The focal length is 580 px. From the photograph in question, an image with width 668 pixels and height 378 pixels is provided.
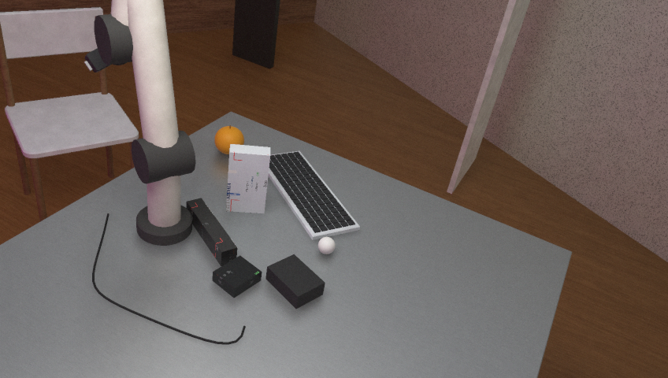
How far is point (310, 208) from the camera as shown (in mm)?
1443

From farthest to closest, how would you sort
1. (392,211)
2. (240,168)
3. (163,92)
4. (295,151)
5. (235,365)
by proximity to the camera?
(295,151)
(392,211)
(240,168)
(163,92)
(235,365)

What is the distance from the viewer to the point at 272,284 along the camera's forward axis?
1.23 m

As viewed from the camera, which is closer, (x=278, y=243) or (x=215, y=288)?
(x=215, y=288)

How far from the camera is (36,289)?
1.12 m

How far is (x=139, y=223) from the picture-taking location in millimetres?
1273

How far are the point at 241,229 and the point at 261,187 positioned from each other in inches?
4.35

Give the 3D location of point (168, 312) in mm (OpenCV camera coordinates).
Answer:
(-322, 240, 1127)

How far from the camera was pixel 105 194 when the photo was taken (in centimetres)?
139.2

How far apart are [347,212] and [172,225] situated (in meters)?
0.43

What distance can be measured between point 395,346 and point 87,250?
0.68 meters

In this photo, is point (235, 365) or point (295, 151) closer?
point (235, 365)

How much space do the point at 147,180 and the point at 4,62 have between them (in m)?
1.55

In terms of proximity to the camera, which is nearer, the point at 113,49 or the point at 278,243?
the point at 113,49

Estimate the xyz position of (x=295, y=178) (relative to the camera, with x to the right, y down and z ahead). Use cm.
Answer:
(-10.2, -2.8, 154.0)

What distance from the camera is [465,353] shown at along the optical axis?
1158 mm

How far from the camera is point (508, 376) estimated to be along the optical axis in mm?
1126

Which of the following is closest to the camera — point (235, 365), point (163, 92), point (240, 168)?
point (235, 365)

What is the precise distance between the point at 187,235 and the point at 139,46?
0.43m

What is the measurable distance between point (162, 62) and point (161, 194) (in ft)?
0.92

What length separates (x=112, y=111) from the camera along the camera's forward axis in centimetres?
251.2

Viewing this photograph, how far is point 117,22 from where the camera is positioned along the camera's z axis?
42.46 inches

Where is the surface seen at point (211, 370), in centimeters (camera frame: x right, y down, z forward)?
(-21.9, 32.5, 103.4)
